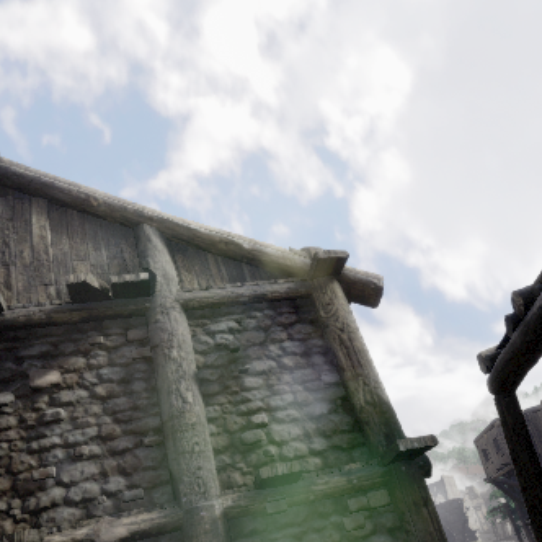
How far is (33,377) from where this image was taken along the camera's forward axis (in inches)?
253

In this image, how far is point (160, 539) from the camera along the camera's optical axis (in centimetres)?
545

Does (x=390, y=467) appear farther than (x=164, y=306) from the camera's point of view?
No

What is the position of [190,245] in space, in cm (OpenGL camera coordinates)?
(-122, 35, -812)

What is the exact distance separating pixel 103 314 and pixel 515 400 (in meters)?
7.27

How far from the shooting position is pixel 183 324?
7101mm

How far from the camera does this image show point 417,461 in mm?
6262

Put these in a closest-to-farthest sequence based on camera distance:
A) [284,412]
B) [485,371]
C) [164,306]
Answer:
[284,412] < [164,306] < [485,371]

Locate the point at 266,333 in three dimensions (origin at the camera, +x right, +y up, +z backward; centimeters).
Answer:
(-5, -91, -728)

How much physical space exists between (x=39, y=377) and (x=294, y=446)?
3234 millimetres

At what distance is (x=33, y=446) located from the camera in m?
5.97

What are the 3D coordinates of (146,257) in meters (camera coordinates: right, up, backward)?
(-1.80, 0.16, -7.72)

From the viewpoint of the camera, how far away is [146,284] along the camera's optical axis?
7.12 meters

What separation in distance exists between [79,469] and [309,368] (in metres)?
3.08

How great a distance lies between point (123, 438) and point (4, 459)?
50.3 inches

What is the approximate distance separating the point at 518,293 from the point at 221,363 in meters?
4.71

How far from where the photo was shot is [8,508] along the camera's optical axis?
551cm

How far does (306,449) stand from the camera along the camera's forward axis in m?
6.29

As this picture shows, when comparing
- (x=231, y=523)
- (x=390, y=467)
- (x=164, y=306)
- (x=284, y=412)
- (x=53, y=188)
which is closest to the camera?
(x=231, y=523)

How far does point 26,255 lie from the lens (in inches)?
299

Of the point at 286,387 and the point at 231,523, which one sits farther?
the point at 286,387

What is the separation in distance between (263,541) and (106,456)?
2036mm

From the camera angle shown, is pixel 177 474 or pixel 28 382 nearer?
pixel 177 474
